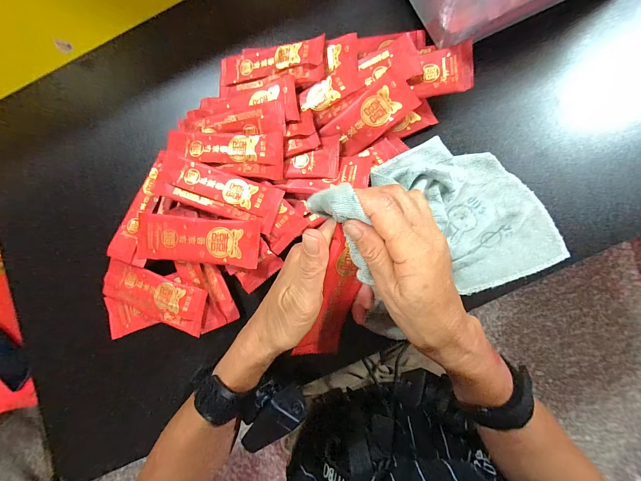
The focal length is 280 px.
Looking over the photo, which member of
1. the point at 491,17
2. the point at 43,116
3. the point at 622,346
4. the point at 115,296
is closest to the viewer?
the point at 491,17

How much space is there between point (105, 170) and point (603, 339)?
145.7 cm

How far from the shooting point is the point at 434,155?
29.0 centimetres

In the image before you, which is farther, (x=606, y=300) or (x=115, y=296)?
(x=606, y=300)

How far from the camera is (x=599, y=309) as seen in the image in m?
0.929

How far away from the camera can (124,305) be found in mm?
317

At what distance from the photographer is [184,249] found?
0.292 m

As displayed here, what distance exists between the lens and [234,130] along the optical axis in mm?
305

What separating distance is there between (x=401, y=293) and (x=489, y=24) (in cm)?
28.0

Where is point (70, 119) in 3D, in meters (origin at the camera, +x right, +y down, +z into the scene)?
(-0.401, -0.194, 0.449)

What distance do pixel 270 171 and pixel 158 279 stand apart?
6.71 inches

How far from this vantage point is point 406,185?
0.270m

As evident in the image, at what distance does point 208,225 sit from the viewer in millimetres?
288

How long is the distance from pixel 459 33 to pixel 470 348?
287mm

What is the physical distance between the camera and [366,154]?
0.291 metres

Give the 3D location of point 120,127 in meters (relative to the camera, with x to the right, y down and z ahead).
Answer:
(-0.355, -0.200, 0.495)

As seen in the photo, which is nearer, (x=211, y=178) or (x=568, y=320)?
(x=211, y=178)

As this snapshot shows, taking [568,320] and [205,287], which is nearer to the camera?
[205,287]

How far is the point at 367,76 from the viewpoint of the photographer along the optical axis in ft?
0.974

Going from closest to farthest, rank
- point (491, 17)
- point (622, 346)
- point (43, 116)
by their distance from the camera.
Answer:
point (491, 17) < point (43, 116) < point (622, 346)

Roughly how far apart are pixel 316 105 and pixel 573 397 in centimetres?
121.0

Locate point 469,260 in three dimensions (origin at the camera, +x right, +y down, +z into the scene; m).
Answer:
(0.151, 0.020, 0.283)

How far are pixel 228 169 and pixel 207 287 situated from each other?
0.417 ft
